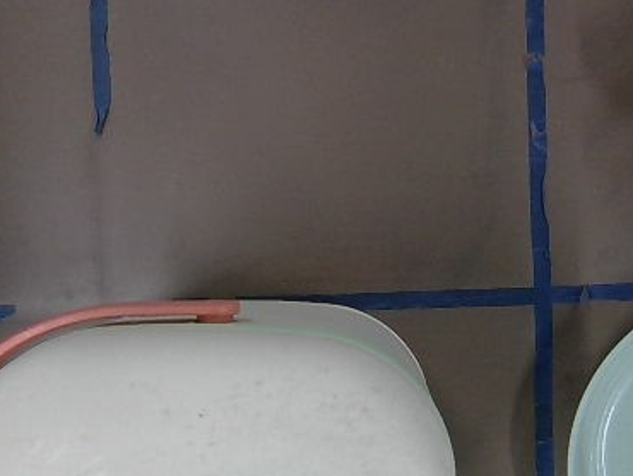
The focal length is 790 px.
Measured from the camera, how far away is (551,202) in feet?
1.44

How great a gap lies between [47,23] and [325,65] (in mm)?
159

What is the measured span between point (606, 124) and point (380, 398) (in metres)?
0.24

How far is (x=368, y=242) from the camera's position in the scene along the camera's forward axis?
17.71 inches

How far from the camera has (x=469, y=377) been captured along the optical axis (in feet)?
1.47

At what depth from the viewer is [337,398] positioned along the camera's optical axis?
0.27 m

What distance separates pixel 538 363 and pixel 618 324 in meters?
0.05

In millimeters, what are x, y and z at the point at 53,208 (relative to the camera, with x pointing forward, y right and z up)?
(467, -149, 17)

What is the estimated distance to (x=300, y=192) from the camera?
45.3 cm

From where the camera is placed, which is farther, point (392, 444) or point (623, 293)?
point (623, 293)

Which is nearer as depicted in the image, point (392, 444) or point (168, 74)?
point (392, 444)

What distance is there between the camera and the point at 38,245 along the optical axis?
0.47 metres

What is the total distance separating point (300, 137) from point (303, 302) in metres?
0.09

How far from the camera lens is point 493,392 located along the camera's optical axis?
1.462 ft

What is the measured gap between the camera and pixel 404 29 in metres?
0.45

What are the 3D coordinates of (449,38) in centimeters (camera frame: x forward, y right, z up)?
(44.2, 7.4, 11.2)

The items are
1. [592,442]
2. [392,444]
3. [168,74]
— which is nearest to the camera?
[392,444]

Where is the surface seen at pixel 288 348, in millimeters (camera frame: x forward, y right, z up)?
(278, -10, -39)

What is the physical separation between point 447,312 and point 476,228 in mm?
51

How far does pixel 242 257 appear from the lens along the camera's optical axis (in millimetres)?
457

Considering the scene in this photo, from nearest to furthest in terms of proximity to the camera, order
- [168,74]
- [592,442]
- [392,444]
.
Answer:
[392,444] → [592,442] → [168,74]

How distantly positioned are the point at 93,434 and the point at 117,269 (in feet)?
0.65

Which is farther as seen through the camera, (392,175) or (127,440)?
(392,175)
